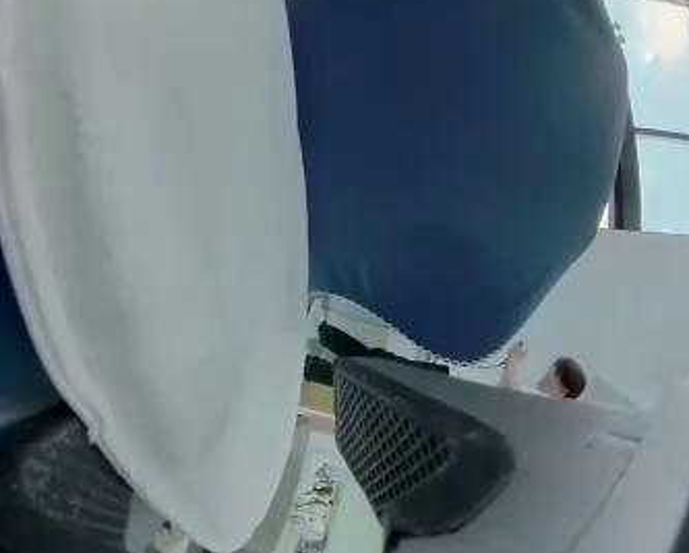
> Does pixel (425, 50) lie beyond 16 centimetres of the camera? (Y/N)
Y
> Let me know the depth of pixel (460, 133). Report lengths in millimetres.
274
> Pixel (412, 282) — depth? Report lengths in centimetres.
36.9
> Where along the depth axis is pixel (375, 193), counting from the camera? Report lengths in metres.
0.311
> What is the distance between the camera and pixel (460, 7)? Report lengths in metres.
0.204
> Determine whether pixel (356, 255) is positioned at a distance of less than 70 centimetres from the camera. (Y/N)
Y
